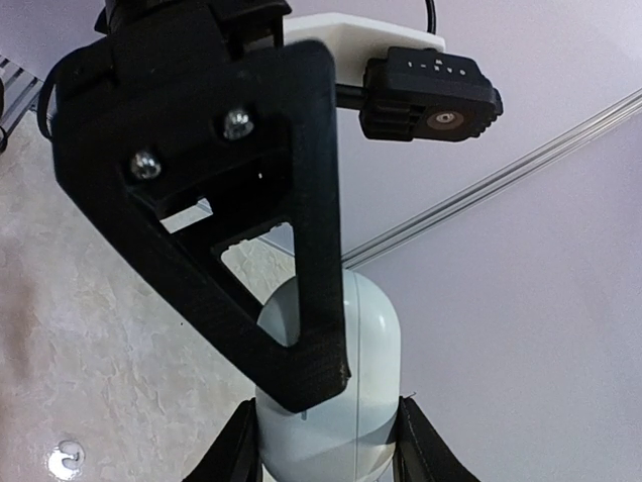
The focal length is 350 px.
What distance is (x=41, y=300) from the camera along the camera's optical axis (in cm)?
26.5

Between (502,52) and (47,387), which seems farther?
(502,52)

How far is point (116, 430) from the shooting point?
26.8cm

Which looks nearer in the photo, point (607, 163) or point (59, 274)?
point (59, 274)

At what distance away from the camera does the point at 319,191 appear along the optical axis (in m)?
0.07

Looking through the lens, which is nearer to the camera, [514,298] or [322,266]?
[322,266]

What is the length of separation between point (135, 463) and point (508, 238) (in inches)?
27.76

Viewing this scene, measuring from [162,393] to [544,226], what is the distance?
2.280 feet

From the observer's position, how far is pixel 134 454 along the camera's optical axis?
10.61 inches

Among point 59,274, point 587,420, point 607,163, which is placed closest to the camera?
point 59,274

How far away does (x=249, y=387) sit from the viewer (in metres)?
0.45

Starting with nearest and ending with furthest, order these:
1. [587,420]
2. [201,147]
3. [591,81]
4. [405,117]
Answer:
[201,147] < [405,117] < [587,420] < [591,81]

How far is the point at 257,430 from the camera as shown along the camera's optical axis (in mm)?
83

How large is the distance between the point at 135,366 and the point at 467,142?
0.63 meters

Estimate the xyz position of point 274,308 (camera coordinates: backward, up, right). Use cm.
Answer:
(-8.7, -1.7, -1.2)

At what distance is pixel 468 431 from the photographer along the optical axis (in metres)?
0.52

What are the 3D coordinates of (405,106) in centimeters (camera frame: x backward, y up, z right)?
(-11.9, 5.0, 3.1)

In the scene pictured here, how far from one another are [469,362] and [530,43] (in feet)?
1.85

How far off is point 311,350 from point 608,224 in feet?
2.27

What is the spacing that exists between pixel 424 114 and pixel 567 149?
0.69 m

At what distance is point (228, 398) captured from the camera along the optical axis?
40.9cm

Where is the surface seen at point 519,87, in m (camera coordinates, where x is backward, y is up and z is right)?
(-0.481, 0.262, 0.339)

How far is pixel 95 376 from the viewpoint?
28.1 centimetres
